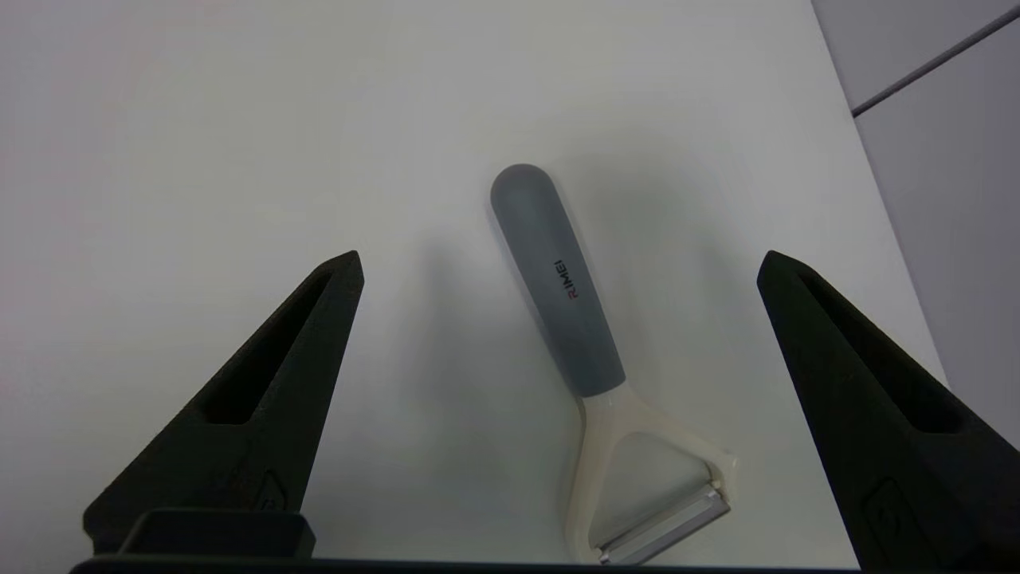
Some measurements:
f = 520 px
Input: Using a camera-centered coordinate system with x right, y up, z backward, where is the peeler, in cm?
Output: (5.1, -6.1, -24.6)
Input: Give me the signed offset of the grey handle from the camera along each of the axes x right, y up, z backward, in cm.
Output: (0.7, 3.7, -22.1)
